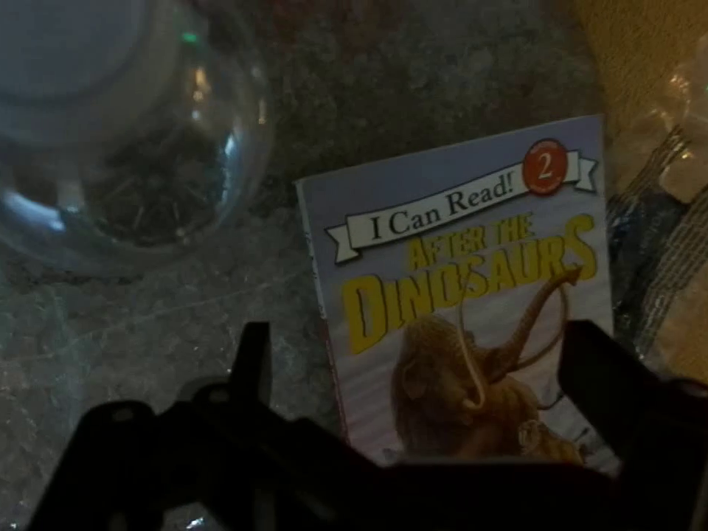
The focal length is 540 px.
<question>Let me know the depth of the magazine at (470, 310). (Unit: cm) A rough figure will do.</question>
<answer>approx. 26 cm</answer>
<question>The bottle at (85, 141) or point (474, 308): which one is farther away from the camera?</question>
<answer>point (474, 308)</answer>
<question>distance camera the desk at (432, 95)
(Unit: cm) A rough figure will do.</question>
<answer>approx. 28 cm</answer>
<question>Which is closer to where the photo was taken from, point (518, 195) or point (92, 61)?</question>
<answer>point (92, 61)</answer>
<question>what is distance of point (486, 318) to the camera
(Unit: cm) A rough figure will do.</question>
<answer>approx. 26 cm</answer>
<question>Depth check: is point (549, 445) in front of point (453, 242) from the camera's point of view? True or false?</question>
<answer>false</answer>
